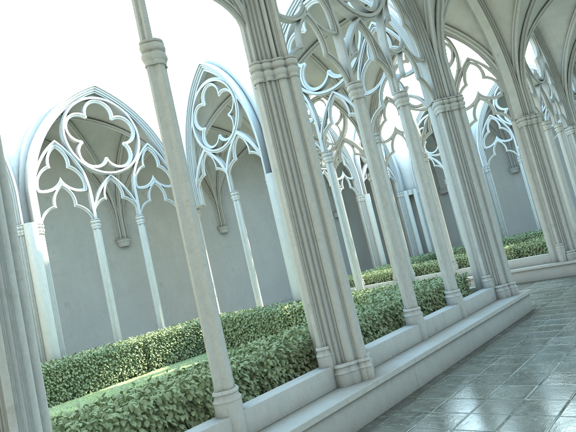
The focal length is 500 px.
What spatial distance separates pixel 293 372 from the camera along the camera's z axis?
547 centimetres

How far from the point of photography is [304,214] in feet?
18.1

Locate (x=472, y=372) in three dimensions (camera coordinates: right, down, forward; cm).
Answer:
(220, 187, 596)

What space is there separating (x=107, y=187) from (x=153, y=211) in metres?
2.12

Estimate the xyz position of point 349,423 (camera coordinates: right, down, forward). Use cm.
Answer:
(60, 202, 486)

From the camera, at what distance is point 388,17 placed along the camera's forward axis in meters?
8.55

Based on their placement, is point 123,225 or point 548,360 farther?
point 123,225

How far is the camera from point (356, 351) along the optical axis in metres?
5.39

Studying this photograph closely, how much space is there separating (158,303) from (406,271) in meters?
8.56

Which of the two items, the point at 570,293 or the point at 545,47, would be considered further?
the point at 545,47

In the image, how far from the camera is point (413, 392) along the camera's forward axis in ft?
18.7

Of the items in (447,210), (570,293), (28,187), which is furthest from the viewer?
(447,210)

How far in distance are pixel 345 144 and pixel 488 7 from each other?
1090 cm

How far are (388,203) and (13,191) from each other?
9.02 metres

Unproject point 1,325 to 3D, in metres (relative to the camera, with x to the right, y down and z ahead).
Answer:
(-1.73, 0.66, 3.00)

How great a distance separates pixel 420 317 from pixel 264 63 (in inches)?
152

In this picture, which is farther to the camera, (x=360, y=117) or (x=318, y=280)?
(x=360, y=117)

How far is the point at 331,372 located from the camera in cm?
528

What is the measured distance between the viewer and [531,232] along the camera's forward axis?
20.0m

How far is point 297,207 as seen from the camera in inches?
218

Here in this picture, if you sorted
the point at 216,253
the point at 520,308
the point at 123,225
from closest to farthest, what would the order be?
the point at 520,308 < the point at 123,225 < the point at 216,253

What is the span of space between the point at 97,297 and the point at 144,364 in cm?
585

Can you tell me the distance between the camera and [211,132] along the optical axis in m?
19.8
